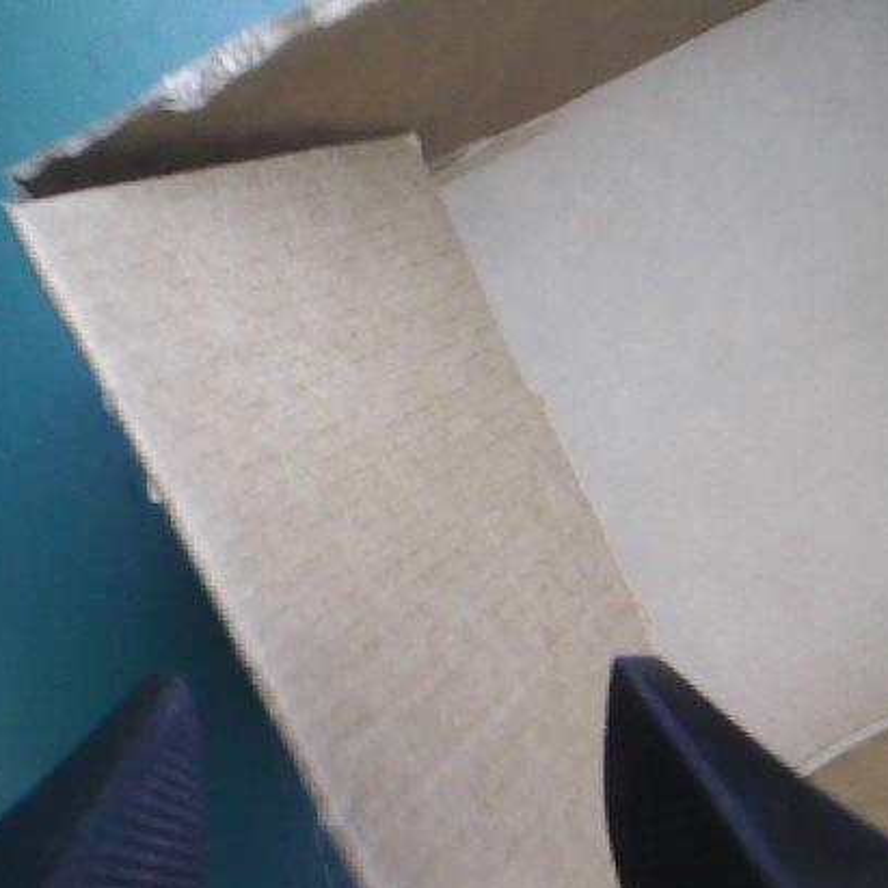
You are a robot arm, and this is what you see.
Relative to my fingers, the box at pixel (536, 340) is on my right.
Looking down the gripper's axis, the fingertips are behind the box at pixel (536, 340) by 17.1 centimeters.
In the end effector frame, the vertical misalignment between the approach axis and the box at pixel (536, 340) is 0.4 centimeters up.
